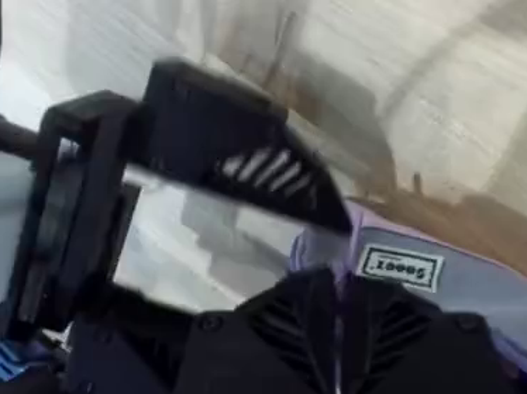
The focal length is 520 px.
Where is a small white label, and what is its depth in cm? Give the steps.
Location: (406, 266)
Opposite edges: (361, 256), (438, 274)
Apparent span = √((438 − 361)² + (274 − 256)²) = 79 px
Real span ≈ 3.6 cm
Distance from the camera = focal length × real span ÷ apparent span = 520 × 3.6 ÷ 79 = 23.7 cm
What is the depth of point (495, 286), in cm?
23.4
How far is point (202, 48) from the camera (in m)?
0.30
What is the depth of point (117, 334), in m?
0.23
